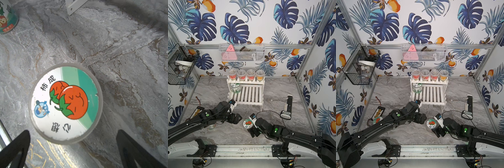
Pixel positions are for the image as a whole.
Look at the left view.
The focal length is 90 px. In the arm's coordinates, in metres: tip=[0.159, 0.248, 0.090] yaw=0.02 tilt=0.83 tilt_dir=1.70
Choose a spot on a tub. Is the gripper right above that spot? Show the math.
Tub: at (65, 102)
Where the gripper would land: (74, 135)
Offset right in the image ~ -0.009 m
Offset up in the image ~ 0.031 m
Image right, in the arm's axes = (cos(yaw), sin(yaw)) = (cos(0.02), sin(0.02)) = (1.000, 0.020)
Image up, in the arm's axes = (-sin(yaw), cos(yaw)) = (-0.020, 1.000)
Move = offset right * image right + offset up * image up = -0.009 * (1.000, 0.020) + 0.031 * (-0.020, 1.000) = (-0.010, 0.031) m
New position = tip + move = (0.159, 0.248) + (-0.010, 0.031) = (0.149, 0.279) m
Distance to move = sqrt((-0.010)**2 + 0.031**2) = 0.033 m
Lined up (within 0.02 m)? 0.033 >= 0.02, so no
